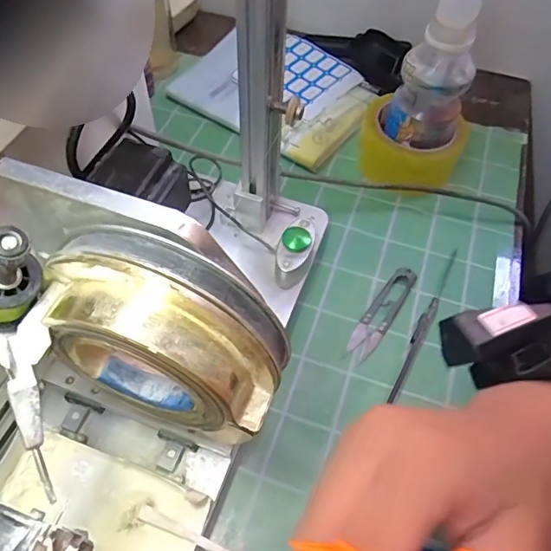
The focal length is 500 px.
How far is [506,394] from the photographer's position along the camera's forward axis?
0.817 feet

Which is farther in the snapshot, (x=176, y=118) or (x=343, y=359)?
(x=176, y=118)

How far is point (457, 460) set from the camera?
0.586 ft

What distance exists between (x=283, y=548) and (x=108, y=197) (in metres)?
0.248

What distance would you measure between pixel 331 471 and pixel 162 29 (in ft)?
1.783

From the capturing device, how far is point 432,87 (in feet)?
1.389

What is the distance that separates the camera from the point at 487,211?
0.475 metres

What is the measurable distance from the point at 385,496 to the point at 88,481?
0.216 metres

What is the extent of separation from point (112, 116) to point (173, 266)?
24.0 centimetres

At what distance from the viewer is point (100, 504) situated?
0.306 metres

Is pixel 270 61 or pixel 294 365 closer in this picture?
pixel 270 61

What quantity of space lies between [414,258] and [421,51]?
0.179 m

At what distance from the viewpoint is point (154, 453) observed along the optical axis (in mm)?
327

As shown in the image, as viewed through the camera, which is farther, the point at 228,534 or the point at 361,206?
the point at 361,206

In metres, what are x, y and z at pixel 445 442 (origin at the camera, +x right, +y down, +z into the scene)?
(0.062, 0.061, 0.181)

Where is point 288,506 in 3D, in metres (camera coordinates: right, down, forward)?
(0.008, 0.155, 0.332)

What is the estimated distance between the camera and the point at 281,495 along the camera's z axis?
13.22 inches

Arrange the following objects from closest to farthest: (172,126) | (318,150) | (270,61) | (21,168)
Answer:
(21,168) → (270,61) → (318,150) → (172,126)

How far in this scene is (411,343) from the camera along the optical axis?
0.404 metres

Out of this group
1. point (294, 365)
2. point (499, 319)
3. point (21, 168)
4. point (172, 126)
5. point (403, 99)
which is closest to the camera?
point (21, 168)

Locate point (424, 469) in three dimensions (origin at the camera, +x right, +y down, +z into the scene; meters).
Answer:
(0.053, 0.070, 0.178)

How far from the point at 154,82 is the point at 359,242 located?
0.315 meters

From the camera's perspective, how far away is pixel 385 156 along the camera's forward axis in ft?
1.531
